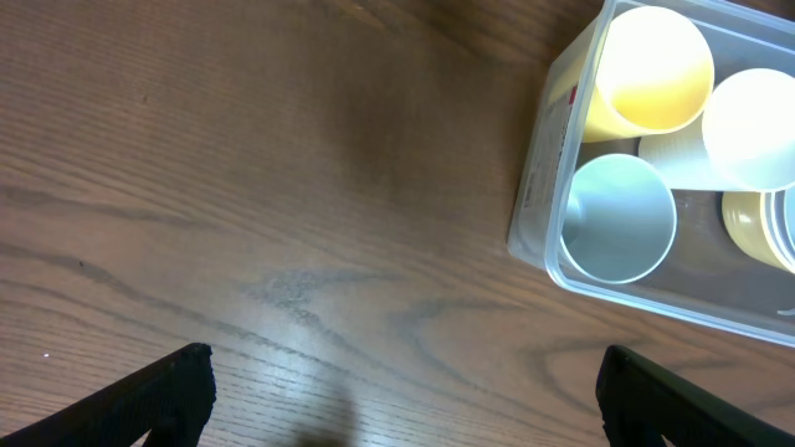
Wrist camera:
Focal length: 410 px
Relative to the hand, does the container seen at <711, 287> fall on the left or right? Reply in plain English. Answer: Should be right.
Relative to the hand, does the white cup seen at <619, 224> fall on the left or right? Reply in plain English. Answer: Should be right.
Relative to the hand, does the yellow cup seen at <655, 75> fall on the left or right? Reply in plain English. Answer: Should be right.
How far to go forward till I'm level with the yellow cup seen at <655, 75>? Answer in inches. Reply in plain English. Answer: Estimated 8.2 in.
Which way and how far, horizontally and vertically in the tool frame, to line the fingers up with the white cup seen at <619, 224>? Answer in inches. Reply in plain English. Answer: It's 6.0 in right and 2.0 in down in the gripper's frame.
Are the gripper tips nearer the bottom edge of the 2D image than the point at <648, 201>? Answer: Yes.
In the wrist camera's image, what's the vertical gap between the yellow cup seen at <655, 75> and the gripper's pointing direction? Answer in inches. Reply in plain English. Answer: Moving 1.8 in up aligns it.
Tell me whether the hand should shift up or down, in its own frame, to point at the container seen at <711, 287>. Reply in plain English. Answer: Go down.
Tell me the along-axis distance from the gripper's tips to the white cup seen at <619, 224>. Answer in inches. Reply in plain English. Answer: Something like 7.1 in.
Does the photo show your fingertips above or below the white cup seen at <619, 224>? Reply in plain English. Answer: The fingertips appear below the white cup seen at <619, 224> in the photo.
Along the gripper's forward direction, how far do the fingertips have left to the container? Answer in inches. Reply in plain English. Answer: 8.3 in in the pointing direction.
